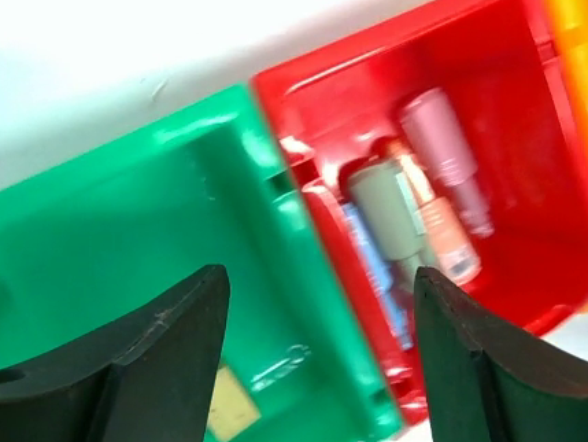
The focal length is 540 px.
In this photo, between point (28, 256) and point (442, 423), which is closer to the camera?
point (442, 423)

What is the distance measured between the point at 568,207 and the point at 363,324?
0.111 m

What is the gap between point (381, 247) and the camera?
0.840 feet

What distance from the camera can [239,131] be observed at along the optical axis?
0.169 m

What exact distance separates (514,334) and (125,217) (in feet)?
0.604

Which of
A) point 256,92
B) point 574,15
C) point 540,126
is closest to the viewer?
point 256,92

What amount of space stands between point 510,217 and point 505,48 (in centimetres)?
9.0

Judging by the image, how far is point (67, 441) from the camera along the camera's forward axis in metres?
0.067

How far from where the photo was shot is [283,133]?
17.1 cm

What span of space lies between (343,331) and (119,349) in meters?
0.108

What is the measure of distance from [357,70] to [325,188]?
0.099 meters

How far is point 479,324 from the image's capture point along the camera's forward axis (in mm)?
95

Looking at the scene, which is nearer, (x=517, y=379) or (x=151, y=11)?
(x=517, y=379)

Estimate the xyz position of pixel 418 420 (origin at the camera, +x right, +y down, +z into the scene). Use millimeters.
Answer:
(47, 75, 198)

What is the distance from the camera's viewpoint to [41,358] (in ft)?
0.288

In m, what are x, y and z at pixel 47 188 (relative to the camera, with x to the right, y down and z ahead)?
(-0.069, -0.009, 0.157)

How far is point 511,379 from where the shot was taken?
68 mm

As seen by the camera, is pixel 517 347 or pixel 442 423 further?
pixel 442 423

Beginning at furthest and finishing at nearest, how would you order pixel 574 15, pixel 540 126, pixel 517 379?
pixel 540 126, pixel 574 15, pixel 517 379

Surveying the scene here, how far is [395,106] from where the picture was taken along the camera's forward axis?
260mm

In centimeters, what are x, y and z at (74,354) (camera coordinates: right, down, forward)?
(-3.5, 2.1, 8.8)

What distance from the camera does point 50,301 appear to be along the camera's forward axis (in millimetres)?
232

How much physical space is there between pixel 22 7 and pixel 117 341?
0.589 ft
